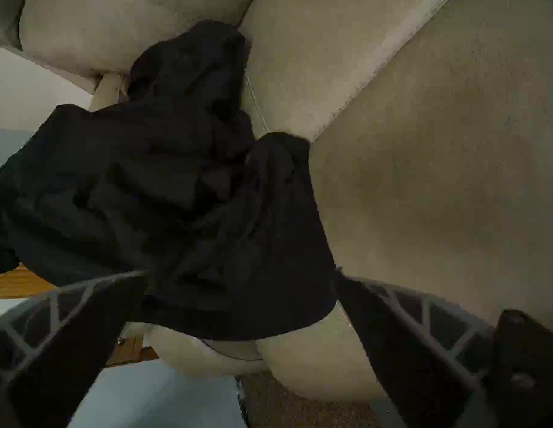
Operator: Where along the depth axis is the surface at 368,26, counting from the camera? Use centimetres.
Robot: 25.0 centimetres.
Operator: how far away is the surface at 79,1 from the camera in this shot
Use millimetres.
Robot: 367 millimetres.
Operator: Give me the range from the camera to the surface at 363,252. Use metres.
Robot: 0.251 metres.
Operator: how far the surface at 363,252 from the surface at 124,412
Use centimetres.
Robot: 111.3 centimetres.
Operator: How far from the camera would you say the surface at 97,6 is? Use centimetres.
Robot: 37.4 centimetres.
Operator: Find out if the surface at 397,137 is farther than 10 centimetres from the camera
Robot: Yes.
